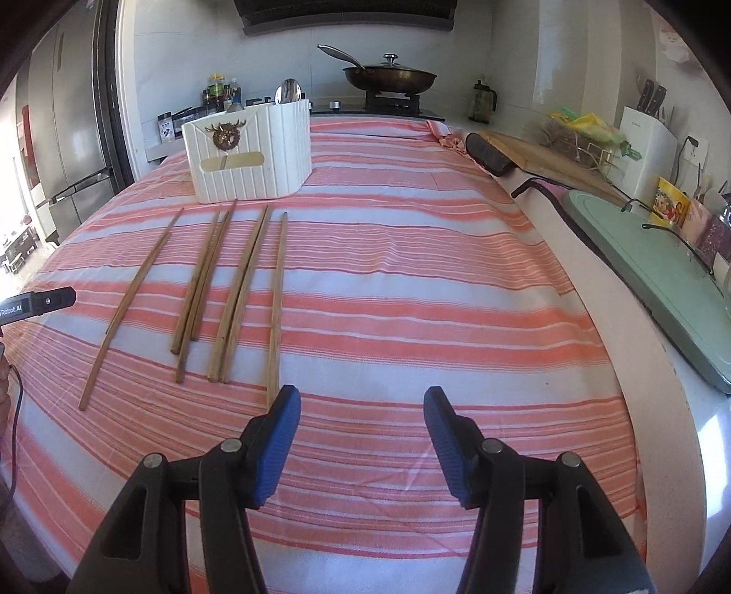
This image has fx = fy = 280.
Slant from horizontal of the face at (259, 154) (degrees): 89
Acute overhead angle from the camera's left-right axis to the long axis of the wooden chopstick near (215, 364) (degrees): 85
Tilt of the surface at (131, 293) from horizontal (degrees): 0
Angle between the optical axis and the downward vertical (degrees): 47
